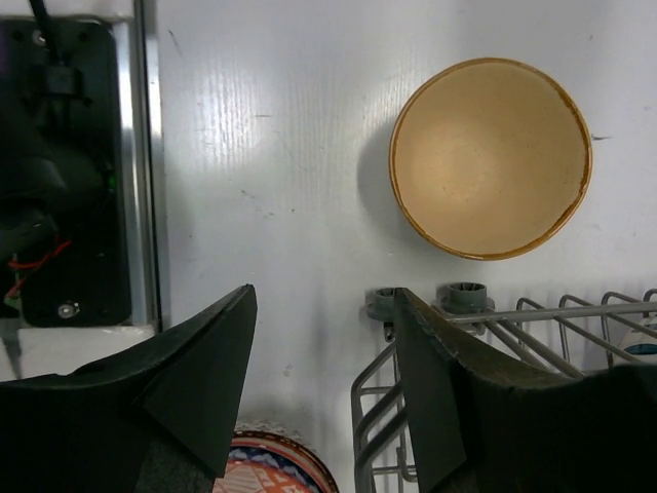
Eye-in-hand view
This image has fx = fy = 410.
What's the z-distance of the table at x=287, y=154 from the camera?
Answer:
28 centimeters
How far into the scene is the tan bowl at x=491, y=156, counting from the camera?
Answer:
27 centimeters
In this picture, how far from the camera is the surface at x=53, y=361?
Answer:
28 centimeters
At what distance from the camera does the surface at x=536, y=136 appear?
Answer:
25 centimeters
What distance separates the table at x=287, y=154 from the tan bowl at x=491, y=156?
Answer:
14 centimeters
